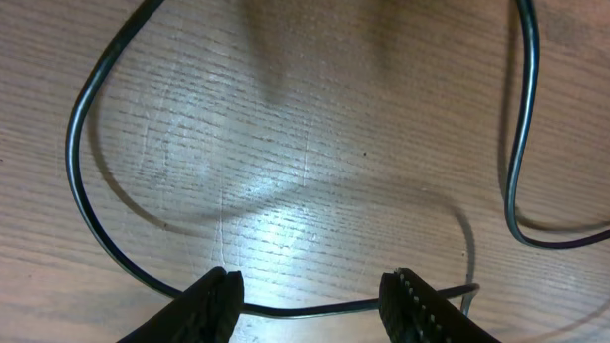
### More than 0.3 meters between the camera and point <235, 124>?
no

